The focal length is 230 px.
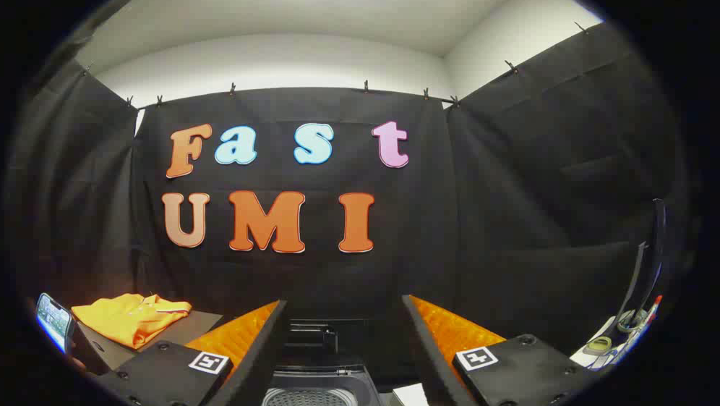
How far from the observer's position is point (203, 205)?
984 millimetres

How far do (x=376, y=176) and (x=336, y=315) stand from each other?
2.709ft

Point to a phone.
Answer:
[53, 320]

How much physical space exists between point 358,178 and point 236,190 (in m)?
0.61

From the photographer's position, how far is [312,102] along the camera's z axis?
1171 millimetres

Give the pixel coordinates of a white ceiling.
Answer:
(324, 3)

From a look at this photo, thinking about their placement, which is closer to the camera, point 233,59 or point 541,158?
point 541,158

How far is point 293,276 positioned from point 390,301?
50.7cm

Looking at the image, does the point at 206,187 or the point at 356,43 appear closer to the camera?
the point at 206,187

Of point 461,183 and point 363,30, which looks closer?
point 461,183

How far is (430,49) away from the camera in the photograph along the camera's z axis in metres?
1.91

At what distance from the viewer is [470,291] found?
1048mm

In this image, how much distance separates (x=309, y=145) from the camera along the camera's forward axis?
1128 mm

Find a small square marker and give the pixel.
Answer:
(209, 362)

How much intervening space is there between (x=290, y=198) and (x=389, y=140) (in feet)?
2.04

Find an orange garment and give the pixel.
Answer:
(129,316)

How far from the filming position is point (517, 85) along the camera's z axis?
839 mm

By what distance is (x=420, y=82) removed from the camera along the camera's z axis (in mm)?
1854

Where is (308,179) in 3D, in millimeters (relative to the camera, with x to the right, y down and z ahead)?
(-249, -128, 1103)

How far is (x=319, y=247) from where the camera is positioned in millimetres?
1071

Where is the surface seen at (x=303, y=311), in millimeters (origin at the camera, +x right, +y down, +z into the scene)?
(-269, 615, 1009)
